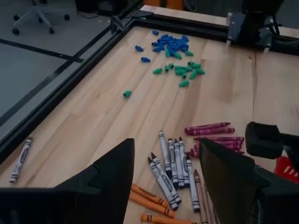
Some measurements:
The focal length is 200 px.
> Compute the depth of the crayons located at (168, 168) in camera coordinates.
A) 0.600 metres
B) 0.321 metres
B)
> Would the spot at (156, 28) be farther from the viewpoint than the spot at (168, 84)?
A) No
B) Yes
B)
> Verify: the spot at (165, 74) has smaller depth from the camera than the spot at (14, 14).
A) No
B) Yes
B)
